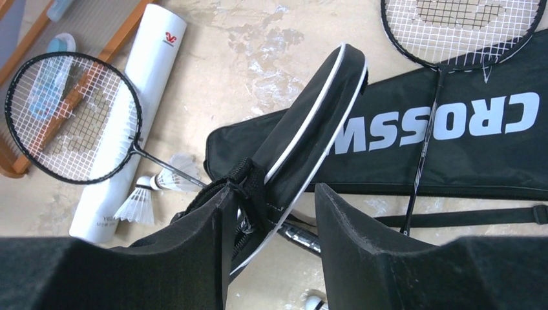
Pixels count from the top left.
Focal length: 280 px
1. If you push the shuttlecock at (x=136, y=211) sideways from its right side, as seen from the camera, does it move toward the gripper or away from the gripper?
Away from the gripper
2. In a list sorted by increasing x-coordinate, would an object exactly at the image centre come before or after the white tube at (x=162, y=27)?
After
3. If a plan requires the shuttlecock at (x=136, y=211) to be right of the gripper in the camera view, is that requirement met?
No
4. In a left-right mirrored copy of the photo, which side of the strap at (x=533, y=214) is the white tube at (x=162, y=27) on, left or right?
Right
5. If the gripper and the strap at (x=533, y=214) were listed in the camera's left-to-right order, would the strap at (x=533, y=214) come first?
No
